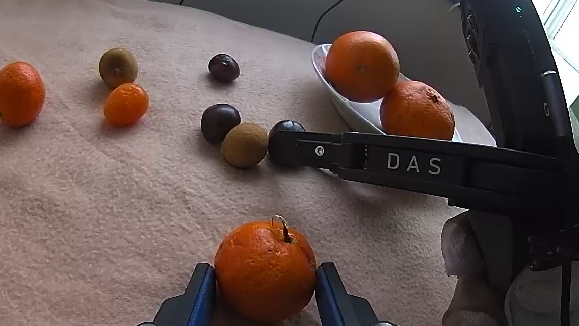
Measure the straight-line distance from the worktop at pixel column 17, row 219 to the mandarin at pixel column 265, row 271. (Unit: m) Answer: 0.110 m
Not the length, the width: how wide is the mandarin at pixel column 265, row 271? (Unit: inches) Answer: 1.5 in
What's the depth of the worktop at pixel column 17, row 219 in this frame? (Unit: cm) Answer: 10.6 cm
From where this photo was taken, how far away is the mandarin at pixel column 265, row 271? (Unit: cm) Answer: 10.5 cm
